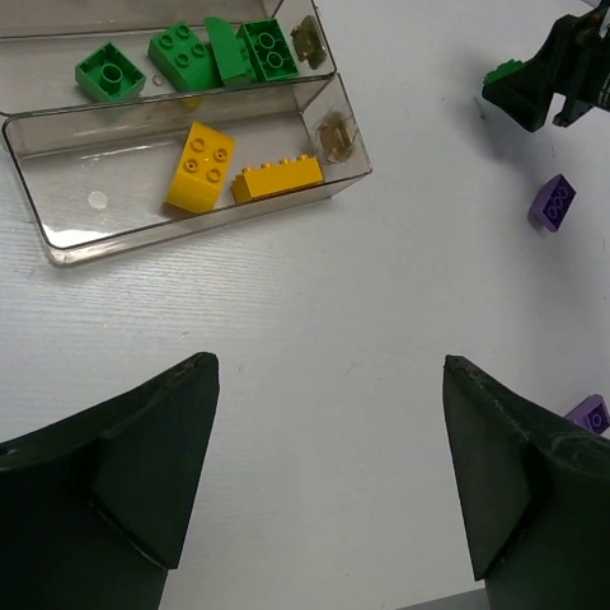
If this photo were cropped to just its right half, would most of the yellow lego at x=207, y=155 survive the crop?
no
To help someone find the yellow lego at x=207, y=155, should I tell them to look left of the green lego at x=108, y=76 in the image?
no
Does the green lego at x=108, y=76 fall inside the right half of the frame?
no
